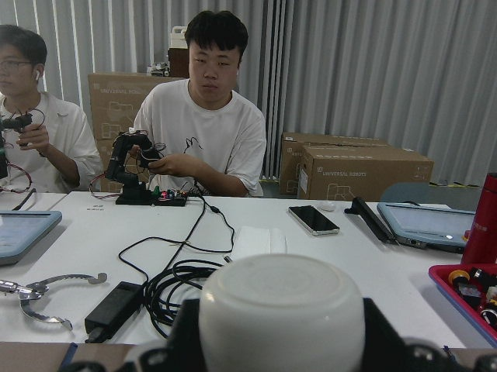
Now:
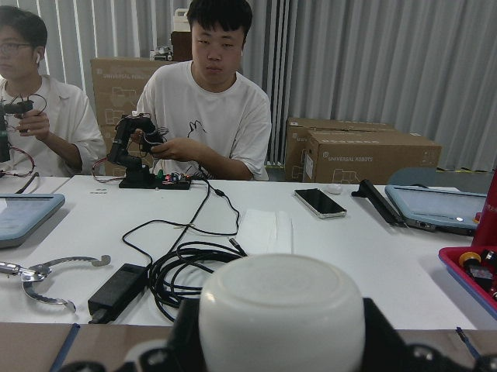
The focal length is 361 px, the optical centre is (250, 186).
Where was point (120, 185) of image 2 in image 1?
[117, 202]
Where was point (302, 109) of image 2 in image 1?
[297, 124]
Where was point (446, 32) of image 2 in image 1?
[437, 50]
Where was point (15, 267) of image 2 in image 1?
[13, 285]
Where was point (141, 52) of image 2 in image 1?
[138, 67]
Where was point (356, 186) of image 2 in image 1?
[349, 203]
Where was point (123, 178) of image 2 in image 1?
[120, 195]
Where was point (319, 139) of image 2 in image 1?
[314, 154]
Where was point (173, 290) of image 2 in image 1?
[168, 308]
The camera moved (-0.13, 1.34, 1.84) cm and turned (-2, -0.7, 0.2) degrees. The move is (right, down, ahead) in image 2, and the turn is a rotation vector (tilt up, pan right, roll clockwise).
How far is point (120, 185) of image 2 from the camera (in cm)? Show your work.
Same point in image 1: (117, 202)
Lens distortion: small
With the camera's turn undone = (117, 202) rotated by (2, 0.7, -0.2) degrees = (122, 190)
Parallax in y = 190 − 185 = 5 px, too small to triangulate
Depth by eye ≈ 102.7 cm
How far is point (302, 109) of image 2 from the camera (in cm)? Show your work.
Same point in image 1: (297, 124)
Lens distortion: small
With the camera's turn undone = (297, 124) rotated by (2, 0.7, -0.2) degrees = (302, 111)
Parallax in y = 111 − 109 = 2 px, too small to triangulate
Depth by eye ≈ 328.6 cm
